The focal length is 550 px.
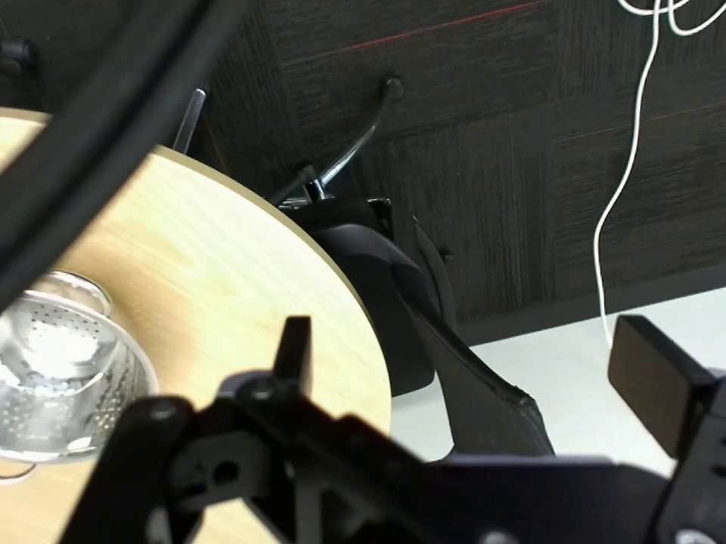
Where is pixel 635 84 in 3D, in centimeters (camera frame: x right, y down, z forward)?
(64.7, -44.7, 132.9)

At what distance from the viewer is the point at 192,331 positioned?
67.8 centimetres

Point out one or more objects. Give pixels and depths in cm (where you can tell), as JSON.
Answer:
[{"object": "round wooden bench", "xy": [229, 250], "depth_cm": 61.7}, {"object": "floor", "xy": [487, 151], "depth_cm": 137.5}, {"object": "perforated metal colander", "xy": [44, 370], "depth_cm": 62.4}, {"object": "white cable", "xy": [636, 125]}]

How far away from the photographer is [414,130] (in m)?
1.322

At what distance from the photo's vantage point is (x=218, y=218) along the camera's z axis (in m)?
0.593

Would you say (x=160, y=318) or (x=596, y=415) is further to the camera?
(x=596, y=415)

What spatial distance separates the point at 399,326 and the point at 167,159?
0.481 metres

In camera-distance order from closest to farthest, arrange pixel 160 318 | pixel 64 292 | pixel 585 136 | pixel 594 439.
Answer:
pixel 64 292, pixel 160 318, pixel 594 439, pixel 585 136

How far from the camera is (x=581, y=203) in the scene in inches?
58.78

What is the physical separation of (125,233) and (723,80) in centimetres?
141.8

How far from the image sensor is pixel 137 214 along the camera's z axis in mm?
575

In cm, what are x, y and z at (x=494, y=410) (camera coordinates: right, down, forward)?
(13.0, 13.8, 55.1)

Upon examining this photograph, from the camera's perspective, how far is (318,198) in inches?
37.60

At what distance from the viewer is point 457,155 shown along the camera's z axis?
1.373 meters

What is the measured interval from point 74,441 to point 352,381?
34.3 centimetres

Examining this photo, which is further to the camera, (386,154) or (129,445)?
(386,154)

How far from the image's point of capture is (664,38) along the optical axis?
127.4 cm

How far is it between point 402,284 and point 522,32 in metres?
0.800
